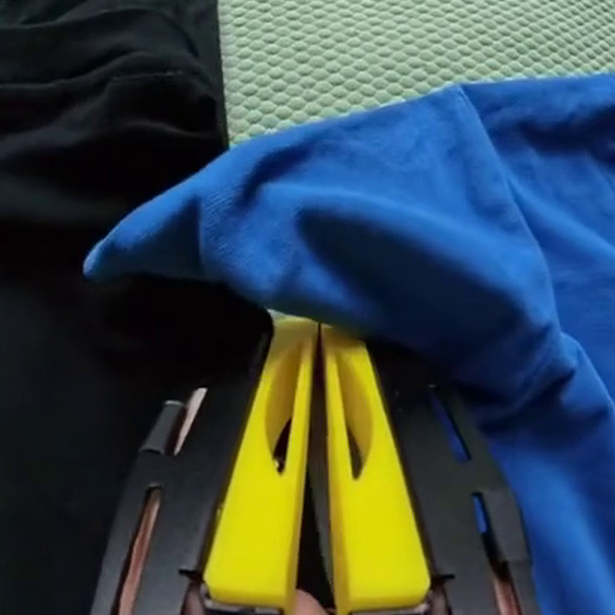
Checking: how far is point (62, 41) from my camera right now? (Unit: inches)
4.1
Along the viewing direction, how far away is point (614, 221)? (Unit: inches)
6.1
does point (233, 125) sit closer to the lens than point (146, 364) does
No.
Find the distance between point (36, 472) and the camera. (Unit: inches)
4.5
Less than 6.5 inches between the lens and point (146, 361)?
Yes.
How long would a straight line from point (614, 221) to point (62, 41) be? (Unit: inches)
8.7
